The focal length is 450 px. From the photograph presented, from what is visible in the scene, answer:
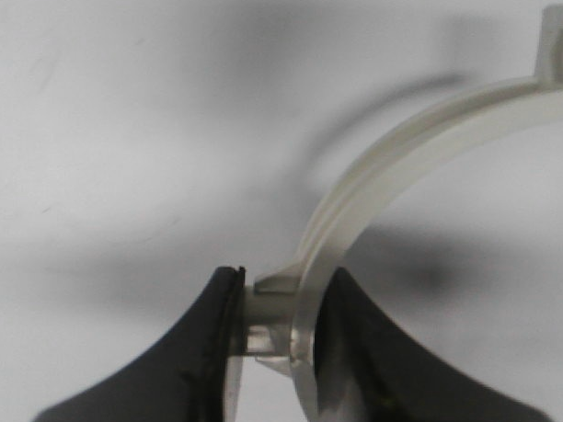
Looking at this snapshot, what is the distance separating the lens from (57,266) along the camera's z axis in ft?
0.51

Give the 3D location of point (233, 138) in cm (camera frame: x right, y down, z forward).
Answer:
(-1.6, -2.4, 14.6)

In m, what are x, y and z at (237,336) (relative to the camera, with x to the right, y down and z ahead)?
(-0.010, 0.029, 0.106)

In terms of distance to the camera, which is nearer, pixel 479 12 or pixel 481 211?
pixel 479 12

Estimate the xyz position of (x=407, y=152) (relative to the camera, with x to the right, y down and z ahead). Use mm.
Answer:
(28, -13, 100)

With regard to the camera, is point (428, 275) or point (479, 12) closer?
point (479, 12)

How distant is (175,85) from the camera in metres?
0.14

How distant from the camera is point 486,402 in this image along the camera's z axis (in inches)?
2.62

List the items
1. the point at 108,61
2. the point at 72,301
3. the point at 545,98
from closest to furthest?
1. the point at 545,98
2. the point at 108,61
3. the point at 72,301

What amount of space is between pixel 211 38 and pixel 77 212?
7.2 cm

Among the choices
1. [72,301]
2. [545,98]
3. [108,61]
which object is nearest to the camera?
[545,98]

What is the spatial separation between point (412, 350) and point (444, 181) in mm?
89

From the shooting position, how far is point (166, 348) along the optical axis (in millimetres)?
80

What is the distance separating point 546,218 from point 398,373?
0.397 ft

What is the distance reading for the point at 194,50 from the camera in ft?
0.45

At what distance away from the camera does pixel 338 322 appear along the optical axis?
0.305ft

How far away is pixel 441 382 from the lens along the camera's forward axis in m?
0.07

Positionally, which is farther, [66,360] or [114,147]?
[66,360]

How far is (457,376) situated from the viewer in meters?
0.07

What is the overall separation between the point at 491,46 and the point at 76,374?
18.2 cm

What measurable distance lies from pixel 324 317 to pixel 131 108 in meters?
0.09

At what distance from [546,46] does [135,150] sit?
0.382ft

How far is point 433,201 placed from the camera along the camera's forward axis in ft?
0.52
